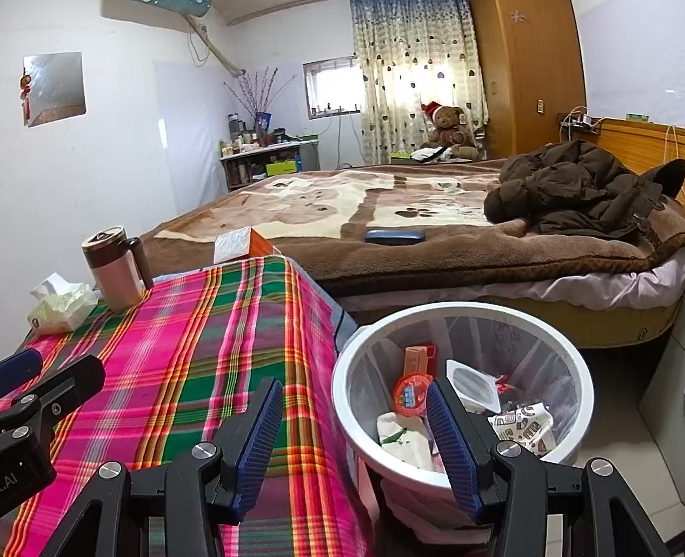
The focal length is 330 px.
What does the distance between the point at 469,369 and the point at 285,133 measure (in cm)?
264.7

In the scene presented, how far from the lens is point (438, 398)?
0.102 metres

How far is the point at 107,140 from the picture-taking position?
1.362 m

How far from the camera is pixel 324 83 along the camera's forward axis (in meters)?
2.507

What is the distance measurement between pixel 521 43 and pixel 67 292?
2322 mm

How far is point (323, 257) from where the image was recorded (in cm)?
70.8

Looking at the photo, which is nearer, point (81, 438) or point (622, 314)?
point (81, 438)

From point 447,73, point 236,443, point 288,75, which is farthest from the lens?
point 288,75

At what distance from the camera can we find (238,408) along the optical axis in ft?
0.892

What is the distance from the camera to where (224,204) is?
4.385 feet

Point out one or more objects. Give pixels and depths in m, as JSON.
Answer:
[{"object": "white trash bin", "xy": [569, 356], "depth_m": 0.262}]

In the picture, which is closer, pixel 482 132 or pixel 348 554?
pixel 348 554

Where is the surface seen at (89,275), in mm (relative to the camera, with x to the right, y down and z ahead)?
(-1253, -43, 1312)

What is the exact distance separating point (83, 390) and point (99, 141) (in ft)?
6.076

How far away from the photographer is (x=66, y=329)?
1.419 feet

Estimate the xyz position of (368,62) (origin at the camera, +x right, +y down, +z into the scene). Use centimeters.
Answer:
(19.5, -174.2, 227.9)

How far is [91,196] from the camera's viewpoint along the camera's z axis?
51.36 inches

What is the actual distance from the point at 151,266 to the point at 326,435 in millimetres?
735
